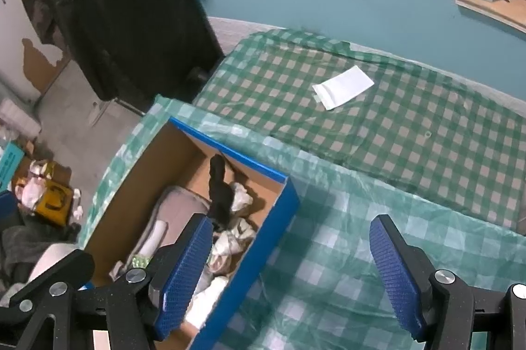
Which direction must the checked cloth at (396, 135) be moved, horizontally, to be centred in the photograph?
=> left
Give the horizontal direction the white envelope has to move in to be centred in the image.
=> left
